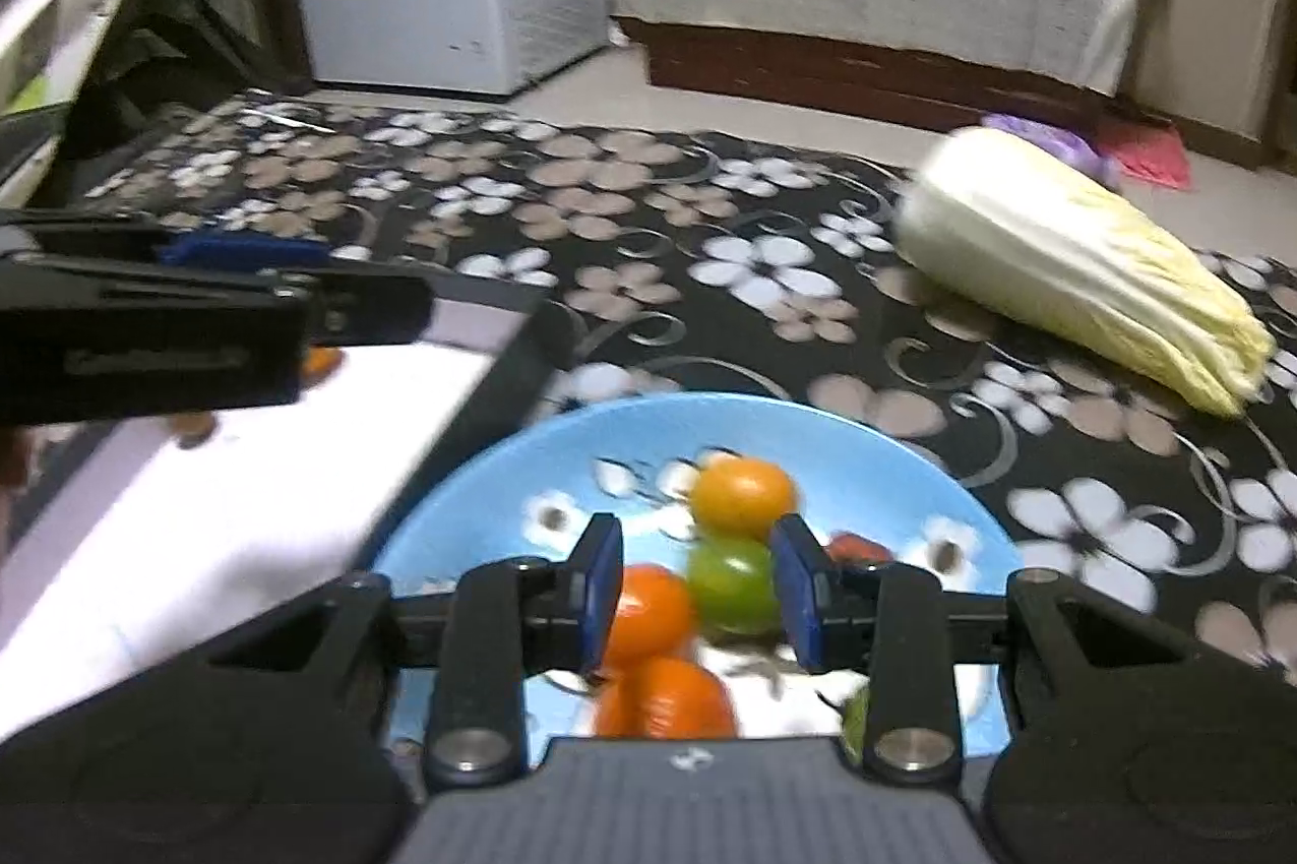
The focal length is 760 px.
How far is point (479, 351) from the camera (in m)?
0.35
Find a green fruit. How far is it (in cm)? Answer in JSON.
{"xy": [731, 573], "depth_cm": 22.2}
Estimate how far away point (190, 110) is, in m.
1.22
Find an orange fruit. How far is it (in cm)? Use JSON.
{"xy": [736, 495], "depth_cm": 24.3}
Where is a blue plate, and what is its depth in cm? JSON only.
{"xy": [629, 458], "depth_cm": 27.5}
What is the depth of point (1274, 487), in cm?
26.7
